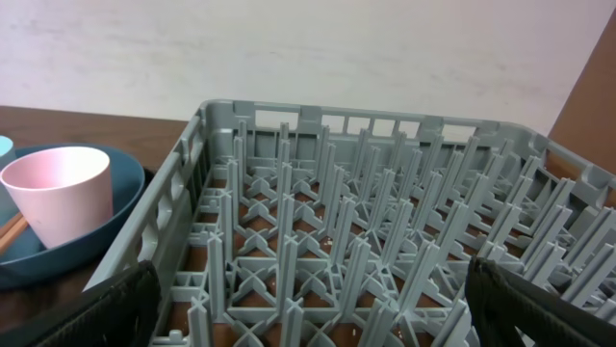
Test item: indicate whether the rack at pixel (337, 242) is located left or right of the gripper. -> Right, no doubt.
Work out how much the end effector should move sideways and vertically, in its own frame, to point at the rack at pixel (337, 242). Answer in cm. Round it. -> Go 3 cm right and 11 cm down.
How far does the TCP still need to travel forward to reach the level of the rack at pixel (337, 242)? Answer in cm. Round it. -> The rack at pixel (337, 242): 17 cm.
